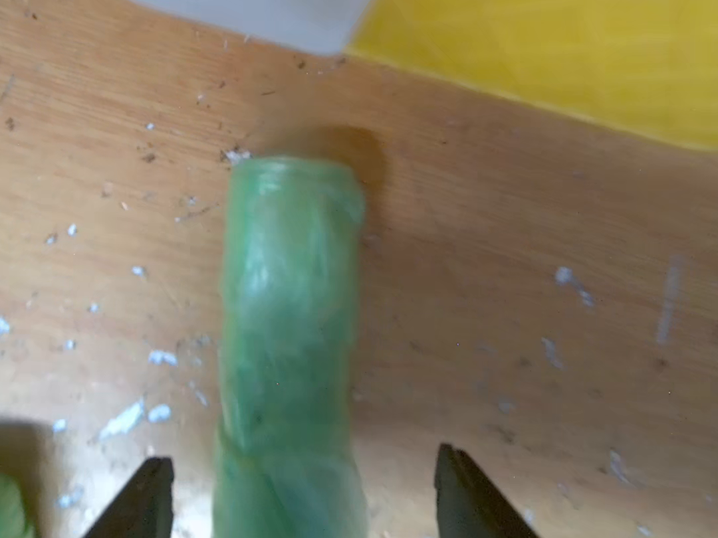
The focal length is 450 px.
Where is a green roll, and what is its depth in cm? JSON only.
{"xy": [288, 514], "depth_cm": 10.4}
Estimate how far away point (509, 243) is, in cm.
15.5
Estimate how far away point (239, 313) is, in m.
0.11
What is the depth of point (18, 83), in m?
0.14
